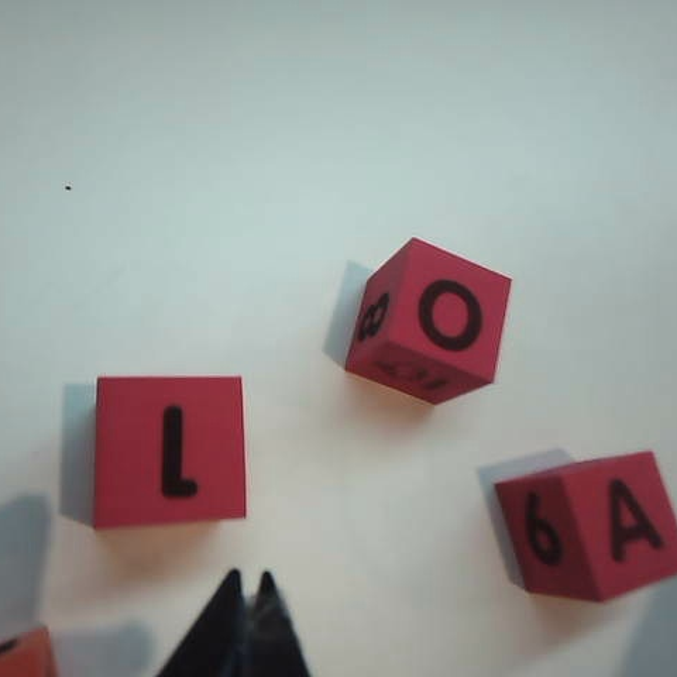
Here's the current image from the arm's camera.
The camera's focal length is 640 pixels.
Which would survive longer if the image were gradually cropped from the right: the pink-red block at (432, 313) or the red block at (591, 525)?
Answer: the pink-red block
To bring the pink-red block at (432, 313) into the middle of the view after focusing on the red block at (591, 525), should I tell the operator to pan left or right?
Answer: left
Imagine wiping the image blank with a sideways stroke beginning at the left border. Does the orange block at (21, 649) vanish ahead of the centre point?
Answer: yes
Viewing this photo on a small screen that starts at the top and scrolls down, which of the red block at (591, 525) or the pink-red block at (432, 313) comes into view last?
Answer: the red block
